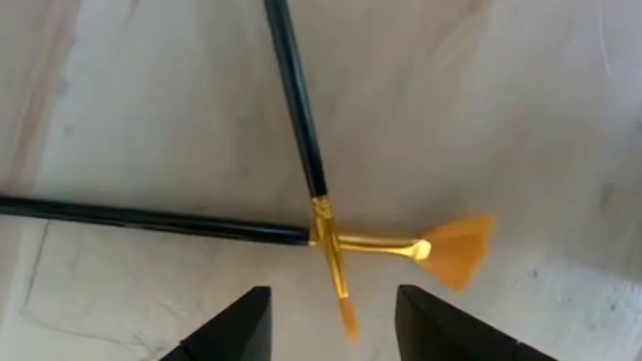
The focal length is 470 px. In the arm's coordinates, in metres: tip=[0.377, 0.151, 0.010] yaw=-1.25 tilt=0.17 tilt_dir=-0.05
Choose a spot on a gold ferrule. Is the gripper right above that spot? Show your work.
Gold ferrule: pixel (325, 229)
Spot straight below the gripper: (335, 288)
Offset right in the image ~ -0.003 m
Offset up in the image ~ 0.017 m
Image right, in the arm's axes = (cos(yaw), sin(yaw)) = (cos(-1.25), sin(-1.25)) = (0.315, -0.949)
Image up, in the arm's axes = (-sin(yaw), cos(yaw)) = (0.949, 0.315)
Move = offset right * image right + offset up * image up = -0.003 * (0.315, -0.949) + 0.017 * (0.949, 0.315) = (0.015, 0.008) m
New position = tip + move = (0.377, 0.151) + (0.015, 0.008) = (0.392, 0.159) m
Length of the move = sqrt(0.015**2 + 0.008**2) = 0.017 m
Lined up (within 0.02 m)? 0.017 < 0.02, so yes
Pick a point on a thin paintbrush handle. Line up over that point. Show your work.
Thin paintbrush handle: pixel (317, 177)
Spot straight below the gripper: (335, 288)
Offset right in the image ~ -0.006 m
Offset up in the image ~ 0.030 m
Image right, in the arm's axes = (cos(yaw), sin(yaw)) = (cos(-1.25), sin(-1.25)) = (0.315, -0.949)
Image up, in the arm's axes = (-sin(yaw), cos(yaw)) = (0.949, 0.315)
Move = offset right * image right + offset up * image up = -0.006 * (0.315, -0.949) + 0.030 * (0.949, 0.315) = (0.027, 0.015) m
New position = tip + move = (0.377, 0.151) + (0.027, 0.015) = (0.404, 0.166) m
Length of the move = sqrt(0.027**2 + 0.015**2) = 0.031 m
Lined up before the move (within 0.02 m)? 0.031 >= 0.02, so no
